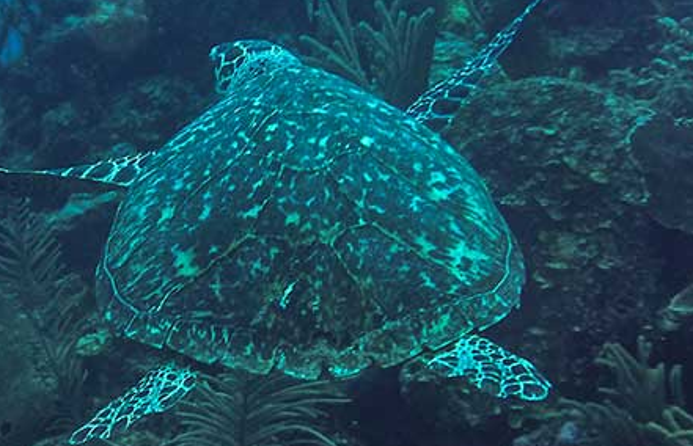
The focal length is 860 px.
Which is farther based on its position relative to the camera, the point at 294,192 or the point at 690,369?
the point at 690,369

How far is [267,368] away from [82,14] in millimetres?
5482

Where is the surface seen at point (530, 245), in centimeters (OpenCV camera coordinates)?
(87, 12, 447)

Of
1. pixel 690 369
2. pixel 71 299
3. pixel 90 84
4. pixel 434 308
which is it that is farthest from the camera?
pixel 90 84

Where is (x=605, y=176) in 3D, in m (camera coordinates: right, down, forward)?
(1.23, -0.22, 4.57)

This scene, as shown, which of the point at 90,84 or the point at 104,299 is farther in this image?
the point at 90,84

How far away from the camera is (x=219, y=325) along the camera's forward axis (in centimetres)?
308

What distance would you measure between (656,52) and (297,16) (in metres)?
2.85

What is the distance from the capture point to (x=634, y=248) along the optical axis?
14.7 feet

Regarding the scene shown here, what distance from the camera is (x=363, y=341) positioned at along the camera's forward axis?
9.90 ft

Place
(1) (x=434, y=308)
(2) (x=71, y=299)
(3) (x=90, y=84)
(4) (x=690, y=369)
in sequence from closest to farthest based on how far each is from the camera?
(1) (x=434, y=308) < (4) (x=690, y=369) < (2) (x=71, y=299) < (3) (x=90, y=84)

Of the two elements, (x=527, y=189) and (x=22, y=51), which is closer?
(x=527, y=189)

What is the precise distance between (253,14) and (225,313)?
16.3ft

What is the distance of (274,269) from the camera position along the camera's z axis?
3101 mm

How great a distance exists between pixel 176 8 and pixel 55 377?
12.3 feet

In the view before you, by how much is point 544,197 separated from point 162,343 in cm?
225

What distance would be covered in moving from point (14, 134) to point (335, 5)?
3009 millimetres

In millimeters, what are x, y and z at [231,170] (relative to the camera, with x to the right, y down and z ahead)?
(-470, -212, 3458)

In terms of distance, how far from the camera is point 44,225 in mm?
5895

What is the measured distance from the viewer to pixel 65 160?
22.6 feet

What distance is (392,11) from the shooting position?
5835 mm

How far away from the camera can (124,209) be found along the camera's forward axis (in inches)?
154

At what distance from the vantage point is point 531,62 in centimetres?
636
